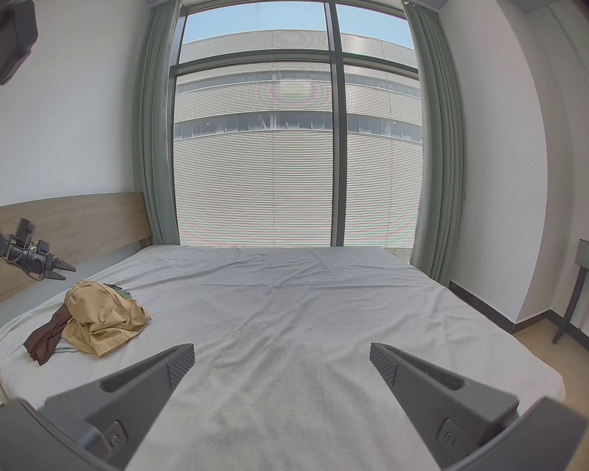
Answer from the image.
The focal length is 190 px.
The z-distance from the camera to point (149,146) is 1.22m.
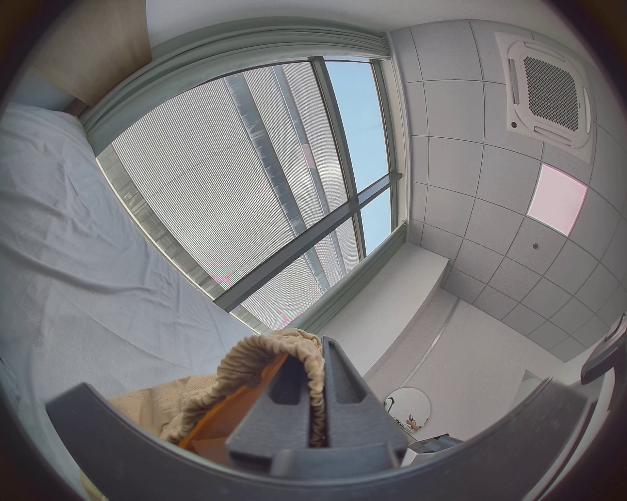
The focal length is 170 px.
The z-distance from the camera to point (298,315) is 1.85m.
